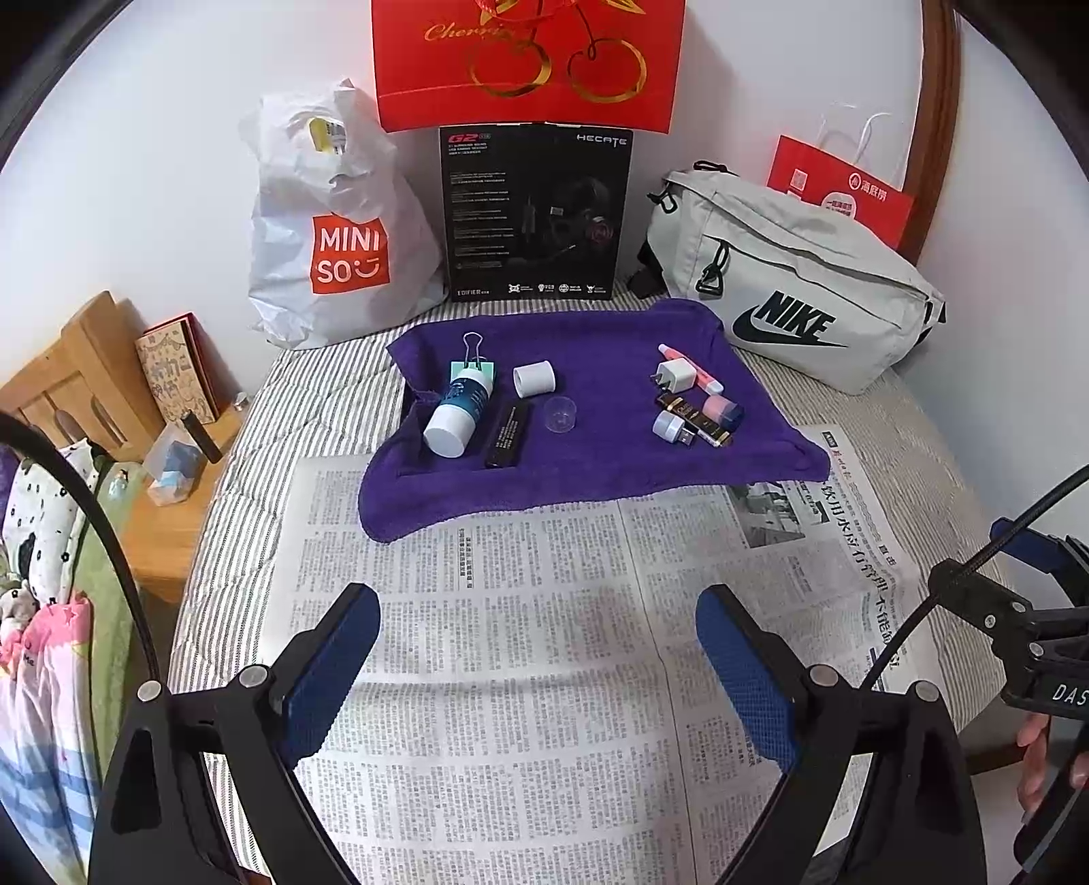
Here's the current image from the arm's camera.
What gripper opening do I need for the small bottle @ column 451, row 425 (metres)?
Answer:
0.035m
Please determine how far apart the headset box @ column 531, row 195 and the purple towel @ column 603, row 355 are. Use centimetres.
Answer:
20.4cm
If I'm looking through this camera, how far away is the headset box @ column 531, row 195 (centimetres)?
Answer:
39.3cm
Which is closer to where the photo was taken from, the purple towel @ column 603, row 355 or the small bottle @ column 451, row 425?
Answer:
the small bottle
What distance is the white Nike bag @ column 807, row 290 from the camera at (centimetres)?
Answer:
36.8cm
